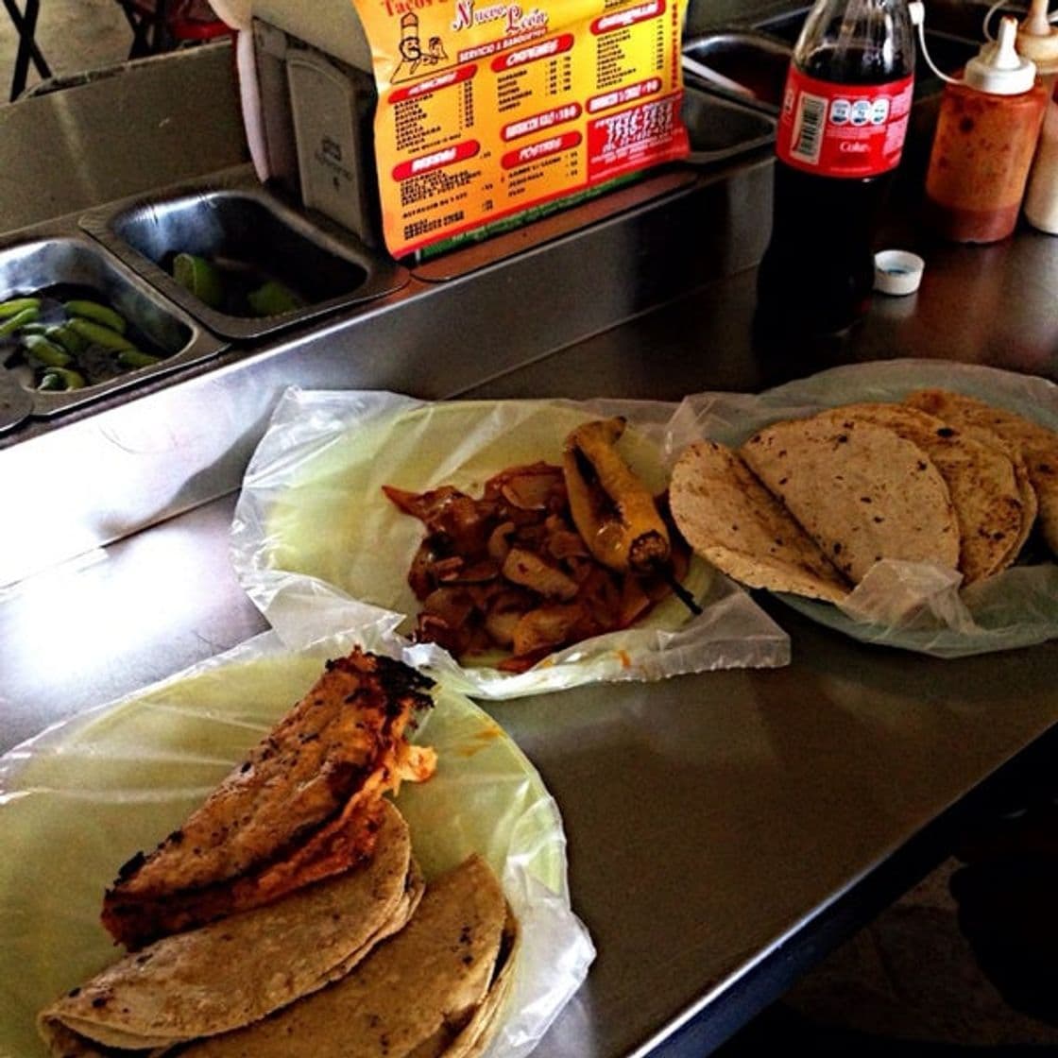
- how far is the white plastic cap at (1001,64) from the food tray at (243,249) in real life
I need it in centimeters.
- Estimated: 46.2 centimeters.
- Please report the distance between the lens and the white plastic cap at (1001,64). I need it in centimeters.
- Its depth is about 107.0 centimeters.
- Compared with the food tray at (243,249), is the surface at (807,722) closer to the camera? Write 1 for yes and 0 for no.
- 1
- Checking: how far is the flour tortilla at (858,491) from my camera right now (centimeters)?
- It's roughly 88.3 centimeters from the lens.
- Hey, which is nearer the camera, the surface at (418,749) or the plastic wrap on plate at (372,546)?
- the surface at (418,749)
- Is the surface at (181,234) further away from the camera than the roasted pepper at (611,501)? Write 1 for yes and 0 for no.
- 1
